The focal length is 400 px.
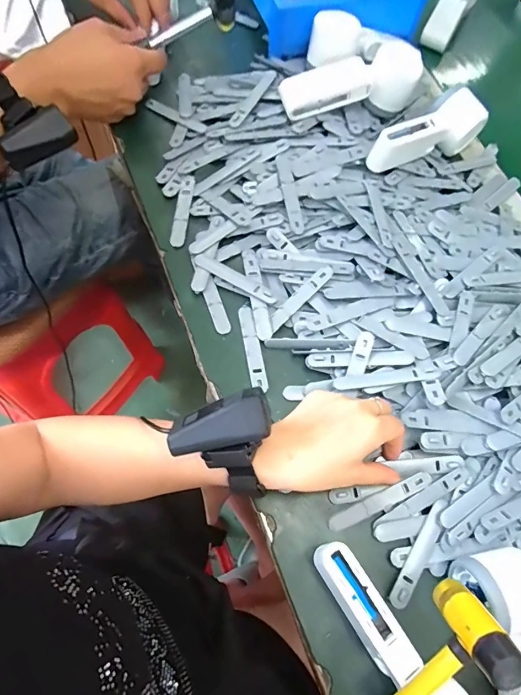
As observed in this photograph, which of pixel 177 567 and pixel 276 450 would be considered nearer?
pixel 276 450

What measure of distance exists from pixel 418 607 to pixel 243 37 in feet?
2.420

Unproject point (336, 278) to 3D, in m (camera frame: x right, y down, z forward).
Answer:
(0.078, -0.066, 0.406)

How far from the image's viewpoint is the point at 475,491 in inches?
12.77

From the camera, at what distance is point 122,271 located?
1.275 meters

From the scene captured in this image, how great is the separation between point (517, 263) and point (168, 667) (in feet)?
1.676

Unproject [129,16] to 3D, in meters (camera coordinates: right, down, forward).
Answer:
(-0.157, -0.397, 0.541)

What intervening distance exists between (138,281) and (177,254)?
920 millimetres

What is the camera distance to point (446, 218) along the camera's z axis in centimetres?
45.7

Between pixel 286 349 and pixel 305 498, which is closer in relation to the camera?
pixel 305 498

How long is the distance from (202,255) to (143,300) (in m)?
0.947

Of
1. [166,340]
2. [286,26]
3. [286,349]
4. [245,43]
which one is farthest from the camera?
[166,340]

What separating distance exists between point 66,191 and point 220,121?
9.92 inches

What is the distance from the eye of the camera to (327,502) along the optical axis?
0.326 meters

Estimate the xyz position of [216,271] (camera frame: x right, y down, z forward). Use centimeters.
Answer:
(-4.4, -7.4, 42.3)

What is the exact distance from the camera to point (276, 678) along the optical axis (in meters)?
0.371

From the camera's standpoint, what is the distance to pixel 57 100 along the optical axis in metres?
0.454

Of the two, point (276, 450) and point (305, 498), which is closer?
point (276, 450)

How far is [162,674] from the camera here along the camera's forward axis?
27.5 cm

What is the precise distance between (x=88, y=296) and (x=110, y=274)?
546 mm

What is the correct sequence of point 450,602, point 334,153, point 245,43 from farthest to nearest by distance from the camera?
point 245,43, point 334,153, point 450,602

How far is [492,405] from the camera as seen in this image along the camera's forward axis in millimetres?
356

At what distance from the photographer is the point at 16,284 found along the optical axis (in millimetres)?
581
